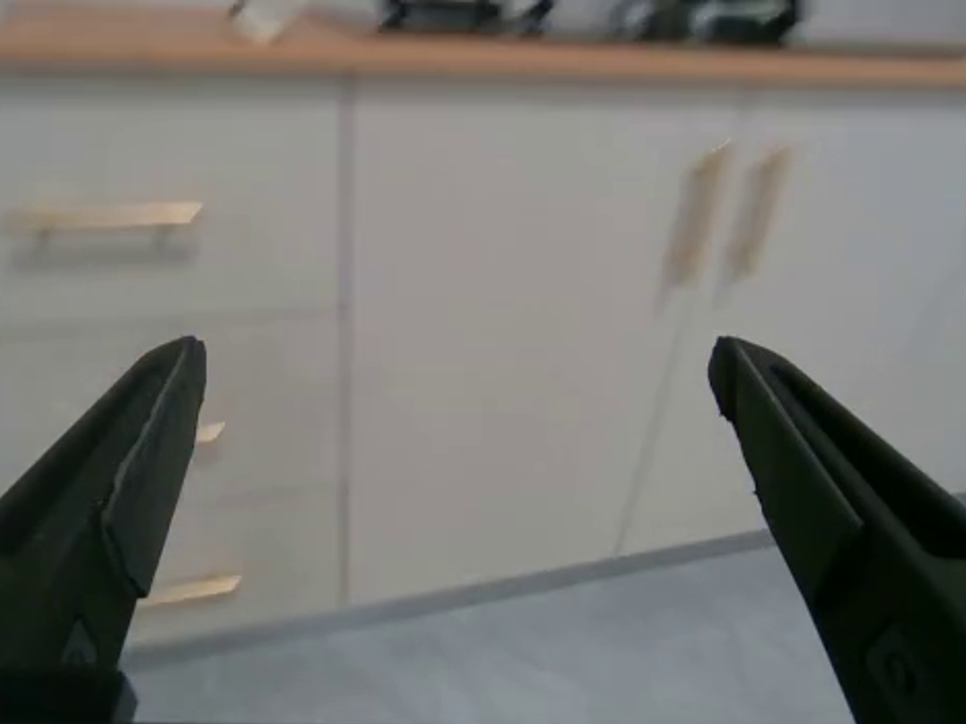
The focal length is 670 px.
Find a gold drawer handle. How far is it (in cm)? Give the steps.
Location: (170, 215)
Opposite edges: (2, 223), (198, 213)
Size in the image = √((198 - 2)² + (223 - 213)²) = 196 px
True size ≈ 15.6 cm
Distance = focal length × true size / size in the image = 670 × 15.6 / 196 = 53.3 cm
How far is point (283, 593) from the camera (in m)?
0.897
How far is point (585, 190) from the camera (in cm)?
68.6
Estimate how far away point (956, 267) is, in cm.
89.9
